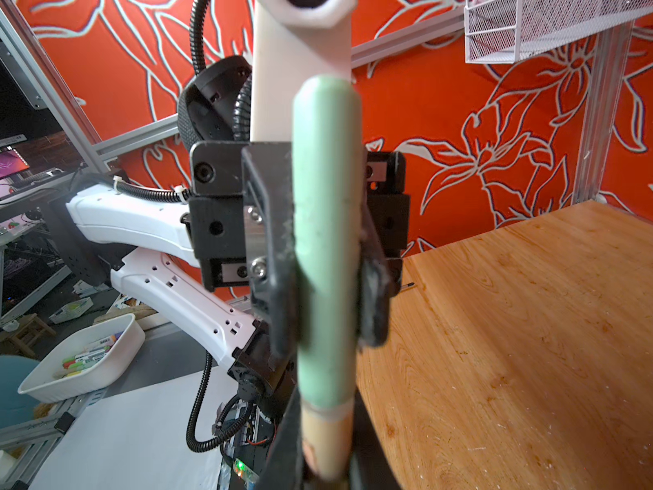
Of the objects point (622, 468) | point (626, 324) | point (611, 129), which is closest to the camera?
point (622, 468)

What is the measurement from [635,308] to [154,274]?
2.308ft

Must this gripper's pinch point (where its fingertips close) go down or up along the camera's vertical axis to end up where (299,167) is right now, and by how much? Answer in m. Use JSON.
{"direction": "up", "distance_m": 0.061}

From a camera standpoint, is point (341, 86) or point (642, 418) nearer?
point (341, 86)

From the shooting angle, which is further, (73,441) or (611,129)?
(611,129)

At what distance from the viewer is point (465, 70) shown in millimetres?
539

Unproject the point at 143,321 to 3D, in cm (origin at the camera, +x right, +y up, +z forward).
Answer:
(-49.2, -19.1, 73.8)

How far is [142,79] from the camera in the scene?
50.3cm

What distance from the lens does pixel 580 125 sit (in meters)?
0.608

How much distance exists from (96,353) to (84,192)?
54.6 centimetres

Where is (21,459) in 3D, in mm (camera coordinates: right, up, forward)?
(-587, -385, 535)

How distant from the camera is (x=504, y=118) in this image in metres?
0.592

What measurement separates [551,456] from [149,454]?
58.2 centimetres

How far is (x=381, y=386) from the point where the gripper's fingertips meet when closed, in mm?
392

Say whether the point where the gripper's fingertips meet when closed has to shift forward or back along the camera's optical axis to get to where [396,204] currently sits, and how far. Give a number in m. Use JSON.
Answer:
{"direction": "forward", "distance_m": 0.042}

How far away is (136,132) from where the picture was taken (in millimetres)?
525

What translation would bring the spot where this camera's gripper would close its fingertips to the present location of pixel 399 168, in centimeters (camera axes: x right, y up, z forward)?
(3.5, 8.4, 3.6)

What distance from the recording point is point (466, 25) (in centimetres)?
46.6

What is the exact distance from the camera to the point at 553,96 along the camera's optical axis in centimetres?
57.5

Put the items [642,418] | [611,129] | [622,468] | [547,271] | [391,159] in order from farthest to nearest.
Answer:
[611,129]
[547,271]
[642,418]
[622,468]
[391,159]

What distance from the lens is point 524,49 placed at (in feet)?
1.309

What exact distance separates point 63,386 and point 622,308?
41.67 inches

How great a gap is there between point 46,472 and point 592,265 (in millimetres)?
1046

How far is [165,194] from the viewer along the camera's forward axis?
0.313 metres

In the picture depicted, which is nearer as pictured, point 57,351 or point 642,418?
point 642,418

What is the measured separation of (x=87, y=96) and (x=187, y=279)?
41.8cm

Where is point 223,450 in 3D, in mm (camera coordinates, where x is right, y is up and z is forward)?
(-158, -293, 426)
